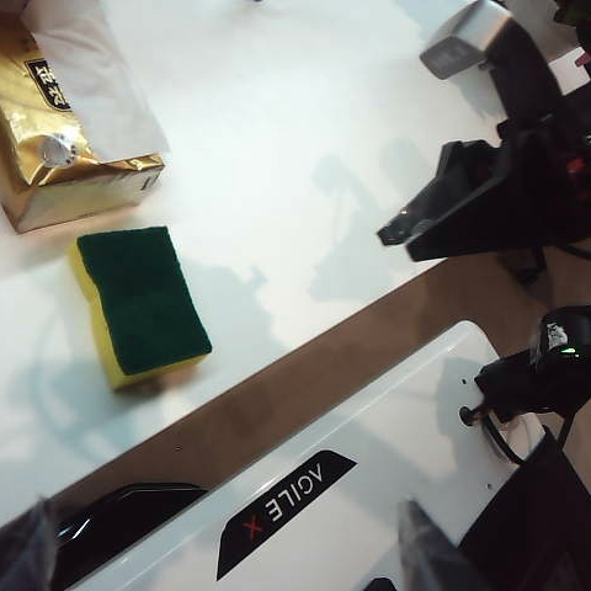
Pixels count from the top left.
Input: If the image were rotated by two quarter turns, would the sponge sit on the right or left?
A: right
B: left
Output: A
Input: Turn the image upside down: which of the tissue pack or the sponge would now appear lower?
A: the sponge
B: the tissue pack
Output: B
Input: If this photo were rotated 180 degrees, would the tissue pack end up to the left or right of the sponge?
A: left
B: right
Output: B
